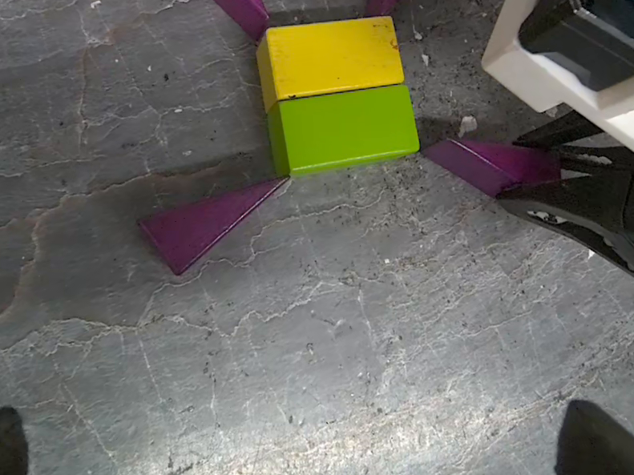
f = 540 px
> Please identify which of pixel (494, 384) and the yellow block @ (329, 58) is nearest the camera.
The yellow block @ (329, 58)
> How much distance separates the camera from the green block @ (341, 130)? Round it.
9 inches
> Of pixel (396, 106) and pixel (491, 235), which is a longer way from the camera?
Pixel (491, 235)
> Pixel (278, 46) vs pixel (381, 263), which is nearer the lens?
Pixel (278, 46)
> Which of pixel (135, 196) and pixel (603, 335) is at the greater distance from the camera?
Pixel (603, 335)
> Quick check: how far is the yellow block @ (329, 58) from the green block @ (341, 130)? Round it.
1 inch
